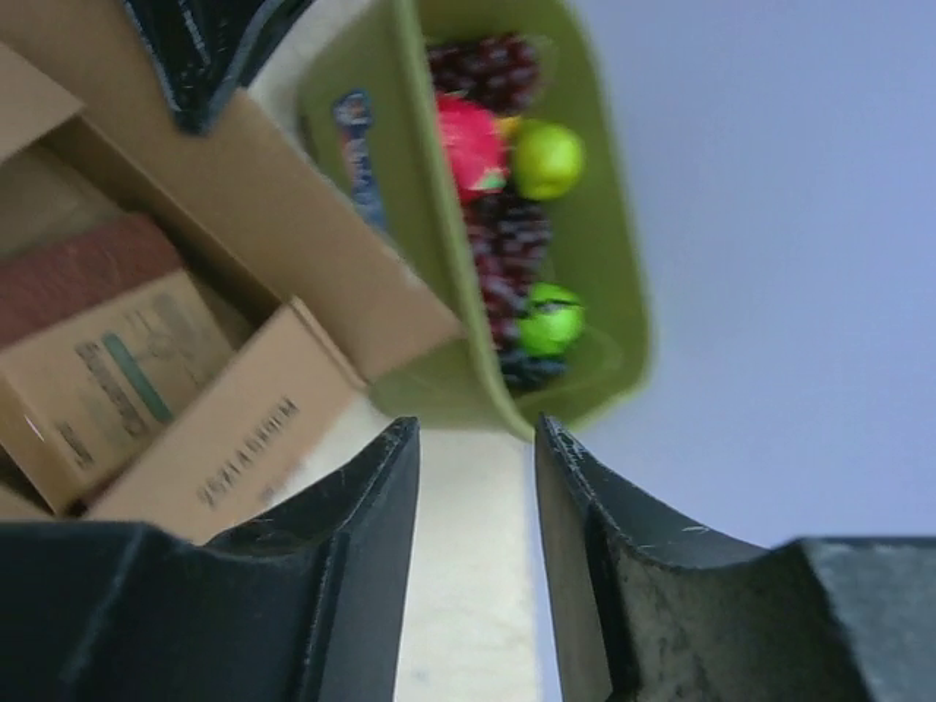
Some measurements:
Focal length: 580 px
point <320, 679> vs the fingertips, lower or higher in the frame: lower
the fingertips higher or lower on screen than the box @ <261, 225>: lower
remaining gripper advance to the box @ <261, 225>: 0.15 meters
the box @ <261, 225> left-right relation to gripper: left
